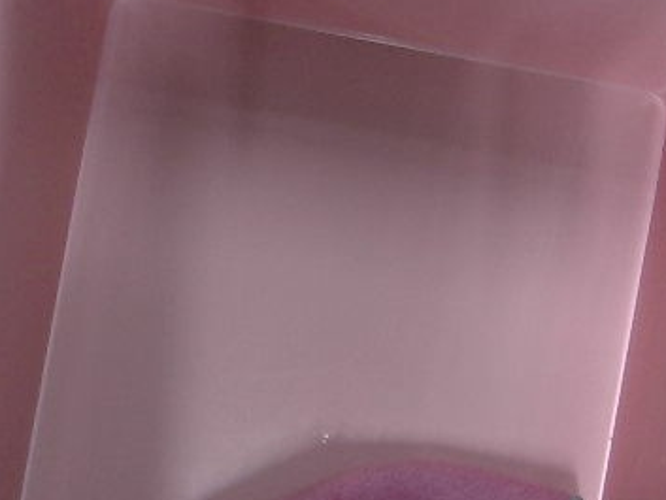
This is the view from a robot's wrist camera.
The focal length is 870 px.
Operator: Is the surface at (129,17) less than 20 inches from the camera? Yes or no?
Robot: Yes.
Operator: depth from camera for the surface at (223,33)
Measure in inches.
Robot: 13.3 inches.
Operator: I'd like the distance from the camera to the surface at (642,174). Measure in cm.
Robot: 34.6 centimetres.
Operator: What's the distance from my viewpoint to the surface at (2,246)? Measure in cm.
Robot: 27.3 centimetres.
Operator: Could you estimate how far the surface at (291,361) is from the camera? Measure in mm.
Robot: 338 millimetres.
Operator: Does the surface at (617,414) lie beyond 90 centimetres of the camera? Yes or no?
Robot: No.
